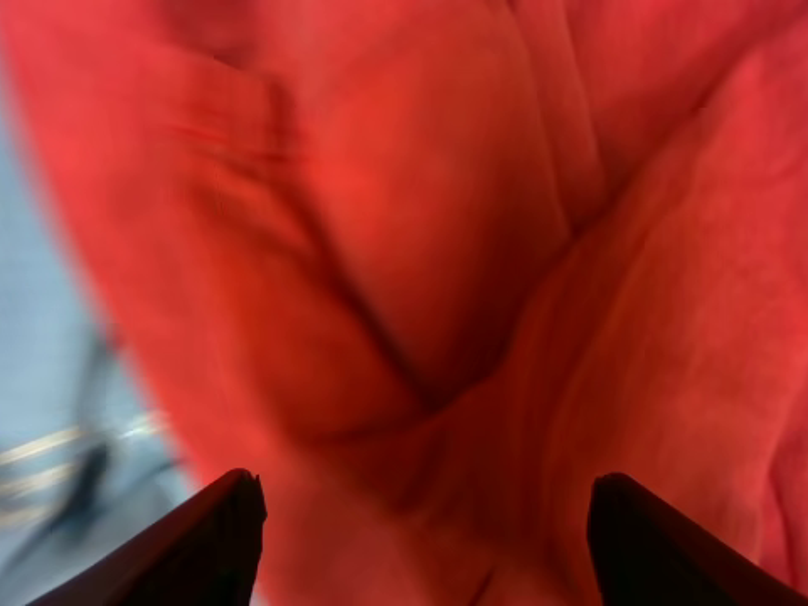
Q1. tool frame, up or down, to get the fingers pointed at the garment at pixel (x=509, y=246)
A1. Up.

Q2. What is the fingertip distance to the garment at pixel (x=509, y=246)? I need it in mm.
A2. 77 mm.

